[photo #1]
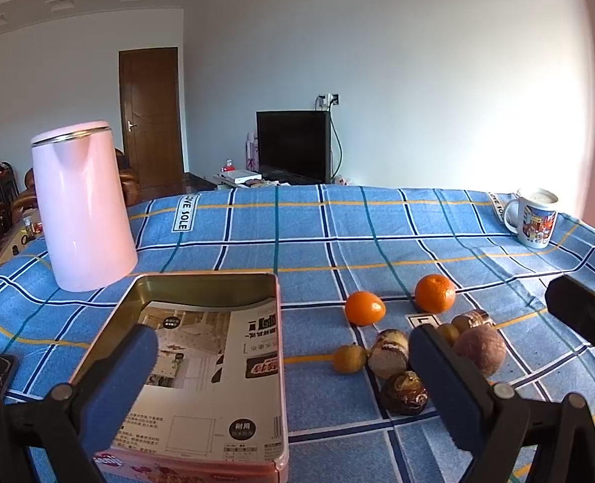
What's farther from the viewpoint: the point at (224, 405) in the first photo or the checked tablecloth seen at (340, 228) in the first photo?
the checked tablecloth seen at (340, 228) in the first photo
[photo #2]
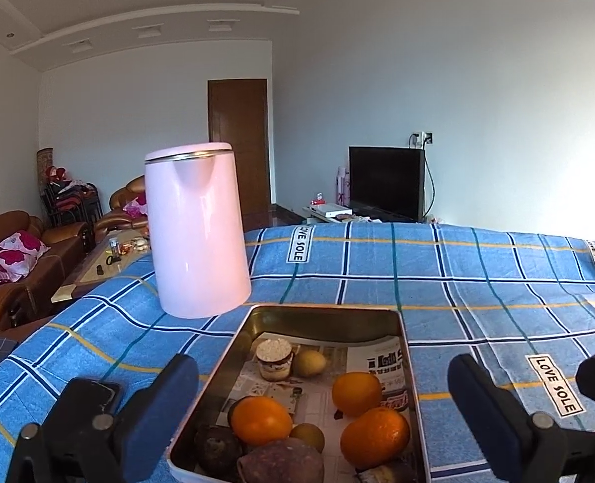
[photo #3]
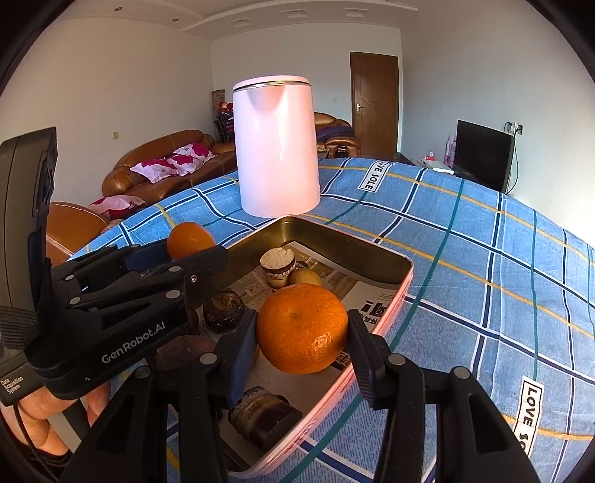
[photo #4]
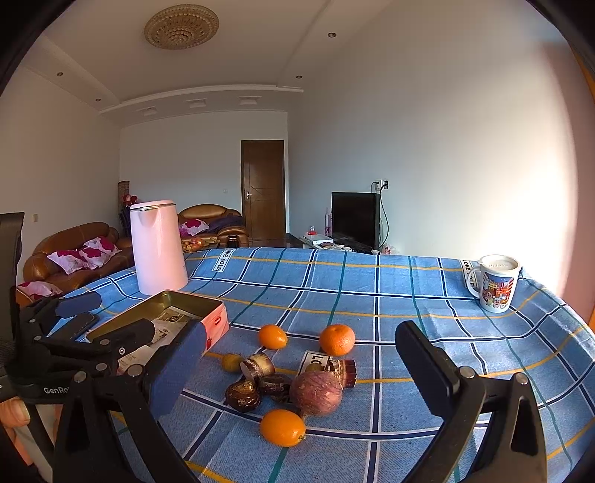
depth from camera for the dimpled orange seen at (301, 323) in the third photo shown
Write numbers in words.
ninety-seven millimetres
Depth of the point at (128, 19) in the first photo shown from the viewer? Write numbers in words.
two thousand eight hundred seventy-nine millimetres
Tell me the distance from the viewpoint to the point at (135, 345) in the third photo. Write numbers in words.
sixty-six millimetres
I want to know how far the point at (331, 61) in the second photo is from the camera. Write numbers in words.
two thousand five hundred sixty-four millimetres
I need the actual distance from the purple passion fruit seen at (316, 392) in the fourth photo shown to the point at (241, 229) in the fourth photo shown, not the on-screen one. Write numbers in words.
three thousand five hundred twenty millimetres
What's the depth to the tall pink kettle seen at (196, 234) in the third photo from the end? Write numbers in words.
three hundred fifty-two millimetres
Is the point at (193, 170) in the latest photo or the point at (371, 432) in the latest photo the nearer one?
the point at (371, 432) in the latest photo
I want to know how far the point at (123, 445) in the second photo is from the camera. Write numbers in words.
fifty-four millimetres
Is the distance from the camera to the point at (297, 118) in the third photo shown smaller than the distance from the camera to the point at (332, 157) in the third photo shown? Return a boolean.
true
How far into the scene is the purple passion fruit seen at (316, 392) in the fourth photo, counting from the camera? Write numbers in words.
one hundred seventy-five millimetres
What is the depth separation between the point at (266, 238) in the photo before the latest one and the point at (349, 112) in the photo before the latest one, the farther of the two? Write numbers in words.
three thousand two hundred three millimetres
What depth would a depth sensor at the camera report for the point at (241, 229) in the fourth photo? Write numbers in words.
three thousand five hundred twenty-two millimetres
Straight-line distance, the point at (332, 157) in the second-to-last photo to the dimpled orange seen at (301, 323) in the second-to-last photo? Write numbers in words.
three thousand one hundred thirty-three millimetres
